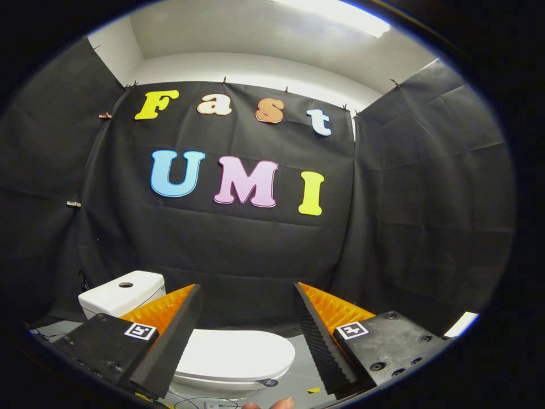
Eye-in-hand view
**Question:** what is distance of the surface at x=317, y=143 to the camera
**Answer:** It's roughly 47.8in from the lens.

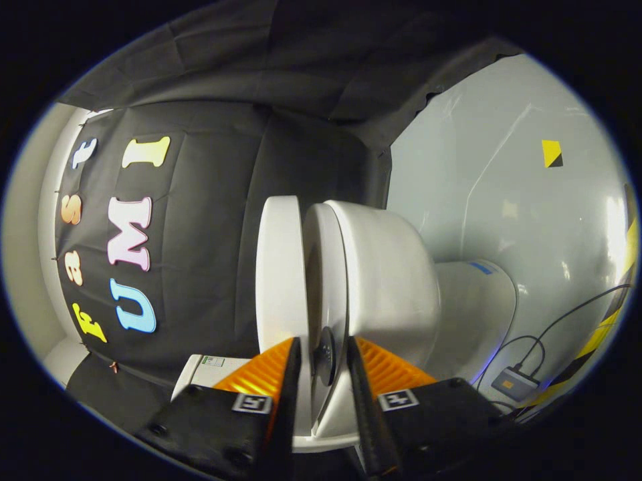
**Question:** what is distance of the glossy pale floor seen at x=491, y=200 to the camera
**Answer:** It's roughly 11.3in from the lens.

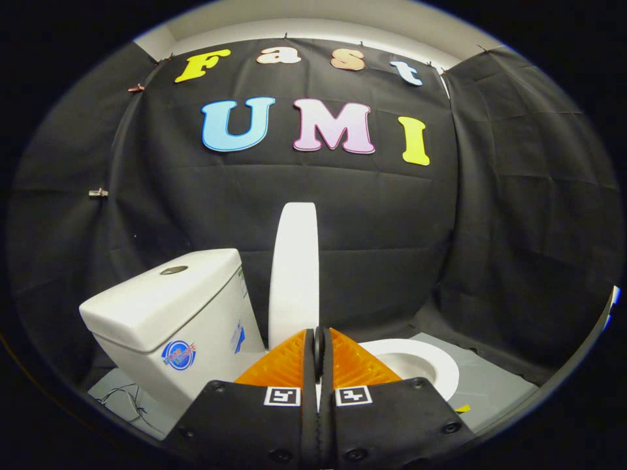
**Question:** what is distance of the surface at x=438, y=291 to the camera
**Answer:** It's roughly 39.3in from the lens.

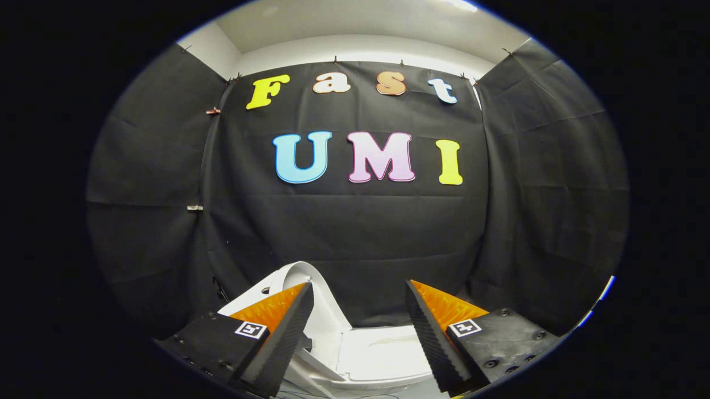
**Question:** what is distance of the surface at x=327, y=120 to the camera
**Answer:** It's roughly 37.2in from the lens.

